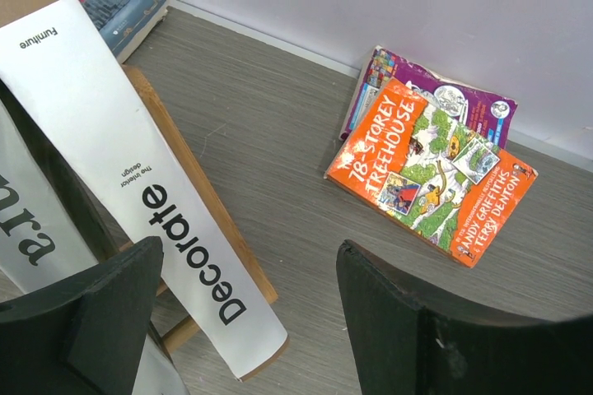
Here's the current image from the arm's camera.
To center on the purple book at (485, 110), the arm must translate right.
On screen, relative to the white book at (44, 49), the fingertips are lower.
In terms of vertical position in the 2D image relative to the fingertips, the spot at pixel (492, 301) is further down.
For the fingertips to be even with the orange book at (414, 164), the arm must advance 8 inches.
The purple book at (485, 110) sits 18 inches from the camera.
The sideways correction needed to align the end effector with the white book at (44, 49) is 3 inches left.
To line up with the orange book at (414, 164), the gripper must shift right.
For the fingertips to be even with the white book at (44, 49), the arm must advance 2 inches.
